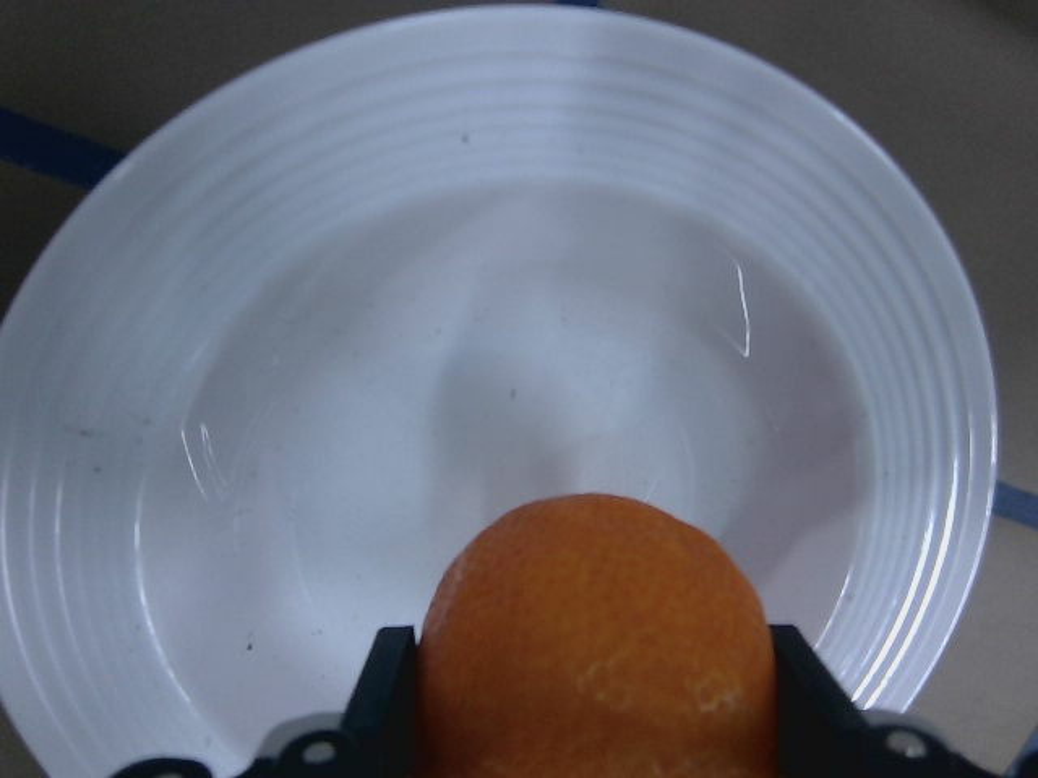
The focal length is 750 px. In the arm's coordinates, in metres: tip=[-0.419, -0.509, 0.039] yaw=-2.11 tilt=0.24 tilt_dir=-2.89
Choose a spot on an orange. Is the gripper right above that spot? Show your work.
Orange: at (596, 644)
Going straight down, the gripper lands at: (569, 629)
Offset right in the image: about -0.006 m, ignoring height (the point only appears right of the landing spot because of the viewpoint)
Offset up in the image: about 0.028 m
Image right, in the arm's axes = (cos(yaw), sin(yaw)) = (cos(-2.11), sin(-2.11)) = (-0.513, -0.858)
Image up, in the arm's axes = (-sin(yaw), cos(yaw)) = (0.858, -0.513)
Move = offset right * image right + offset up * image up = -0.006 * (-0.513, -0.858) + 0.028 * (0.858, -0.513) = (0.027, -0.009) m
Goal = tip + move = (-0.419, -0.509) + (0.027, -0.009) = (-0.392, -0.518) m
Length of the move = sqrt(0.027^2 + (-0.009)^2) = 0.028 m
Lined up (within 0.02 m)? 0.028 >= 0.02, so no
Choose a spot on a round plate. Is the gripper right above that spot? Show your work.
Round plate: at (463, 266)
Going straight down, the gripper lands at: (569, 629)
Offset right in the image: about -0.020 m
Offset up in the image: about 0.081 m
Image right, in the arm's axes = (cos(yaw), sin(yaw)) = (cos(-2.11), sin(-2.11)) = (-0.513, -0.858)
Image up, in the arm's axes = (-sin(yaw), cos(yaw)) = (0.858, -0.513)
Move = offset right * image right + offset up * image up = -0.020 * (-0.513, -0.858) + 0.081 * (0.858, -0.513) = (0.080, -0.024) m
Goal = tip + move = (-0.419, -0.509) + (0.080, -0.024) = (-0.339, -0.533) m
Length of the move = sqrt(0.080^2 + (-0.024)^2) = 0.084 m
Lined up (within 0.02 m)? 0.084 >= 0.02, so no
